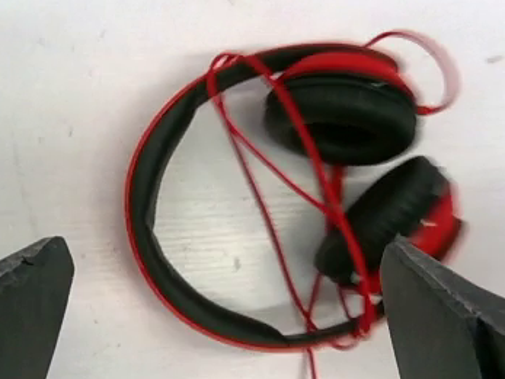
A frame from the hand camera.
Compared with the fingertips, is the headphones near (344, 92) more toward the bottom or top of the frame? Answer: The headphones near (344, 92) is closer to the top edge than the fingertips.
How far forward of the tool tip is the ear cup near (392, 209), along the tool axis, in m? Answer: Still 0.107 m.
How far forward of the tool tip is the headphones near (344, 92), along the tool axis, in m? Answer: Still 0.161 m.
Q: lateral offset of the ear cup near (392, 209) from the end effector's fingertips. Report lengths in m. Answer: About 0.085 m right, I think.
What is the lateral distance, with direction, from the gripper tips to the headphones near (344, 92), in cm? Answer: Probably 6.0 cm right.
